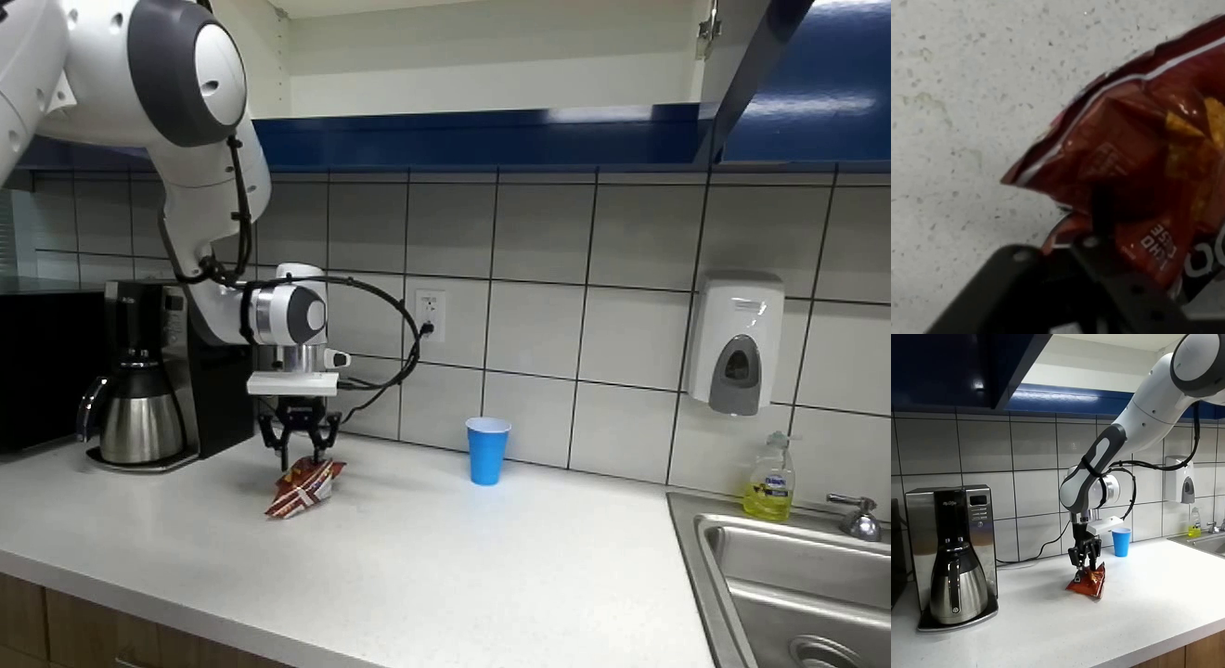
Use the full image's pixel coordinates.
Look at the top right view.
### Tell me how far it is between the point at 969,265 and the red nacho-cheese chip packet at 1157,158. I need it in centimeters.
approximately 14.4 centimeters

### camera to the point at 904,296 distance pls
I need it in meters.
approximately 0.260 meters

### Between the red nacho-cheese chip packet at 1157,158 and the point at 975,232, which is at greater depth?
the point at 975,232

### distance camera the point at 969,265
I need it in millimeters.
approximately 251 millimeters

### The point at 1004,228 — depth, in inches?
approximately 9.5 inches

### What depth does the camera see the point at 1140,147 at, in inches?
approximately 5.6 inches

